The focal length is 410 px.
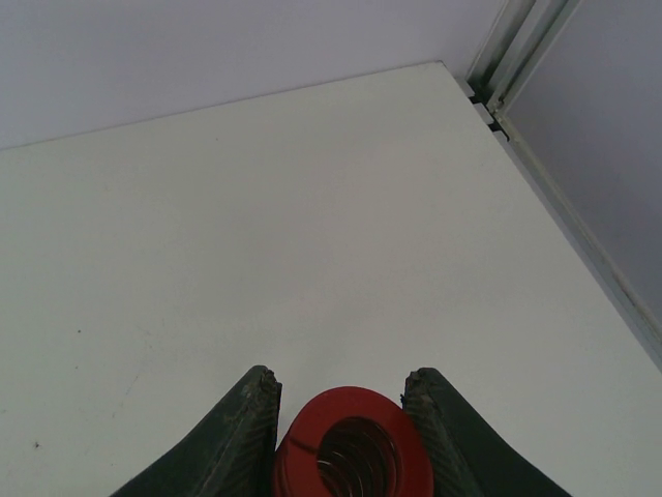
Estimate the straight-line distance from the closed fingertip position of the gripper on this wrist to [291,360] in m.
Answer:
0.112

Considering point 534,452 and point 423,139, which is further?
point 423,139

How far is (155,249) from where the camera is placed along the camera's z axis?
0.220 m

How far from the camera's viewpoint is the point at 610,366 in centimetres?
22.7

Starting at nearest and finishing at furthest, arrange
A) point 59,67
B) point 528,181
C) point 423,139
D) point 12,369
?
point 12,369, point 59,67, point 423,139, point 528,181

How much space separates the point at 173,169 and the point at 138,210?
3.4 centimetres

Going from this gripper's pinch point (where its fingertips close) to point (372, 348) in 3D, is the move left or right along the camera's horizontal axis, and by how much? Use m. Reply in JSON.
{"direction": "right", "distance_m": 0.021}

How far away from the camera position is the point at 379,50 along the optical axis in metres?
0.285

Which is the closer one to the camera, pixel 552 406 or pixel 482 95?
pixel 552 406

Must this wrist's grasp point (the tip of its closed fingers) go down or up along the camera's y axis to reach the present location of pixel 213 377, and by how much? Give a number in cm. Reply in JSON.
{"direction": "down", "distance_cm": 2.8}

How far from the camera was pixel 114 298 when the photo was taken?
0.205m

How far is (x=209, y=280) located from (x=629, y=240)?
0.945 feet

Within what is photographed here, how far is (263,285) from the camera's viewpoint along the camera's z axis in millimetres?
219

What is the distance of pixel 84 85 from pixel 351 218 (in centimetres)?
16.5

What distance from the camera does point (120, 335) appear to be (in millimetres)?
197

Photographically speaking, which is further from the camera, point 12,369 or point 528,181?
point 528,181

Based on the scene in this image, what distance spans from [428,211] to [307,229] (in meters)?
0.079

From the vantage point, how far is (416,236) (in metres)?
0.248

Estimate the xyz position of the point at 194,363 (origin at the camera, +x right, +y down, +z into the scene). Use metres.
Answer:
(-0.067, 0.055, 0.196)

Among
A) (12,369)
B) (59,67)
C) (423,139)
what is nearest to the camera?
(12,369)

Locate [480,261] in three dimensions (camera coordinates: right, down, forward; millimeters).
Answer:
(90, 7, 246)

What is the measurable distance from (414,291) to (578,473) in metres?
0.120

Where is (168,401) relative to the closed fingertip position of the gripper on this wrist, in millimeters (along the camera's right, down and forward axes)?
(-77, 37, 91)

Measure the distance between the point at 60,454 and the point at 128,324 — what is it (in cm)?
6.0

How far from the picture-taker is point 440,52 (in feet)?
1.030

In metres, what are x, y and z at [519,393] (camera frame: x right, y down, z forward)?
(0.099, 0.076, 0.212)

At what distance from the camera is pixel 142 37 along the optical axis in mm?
209
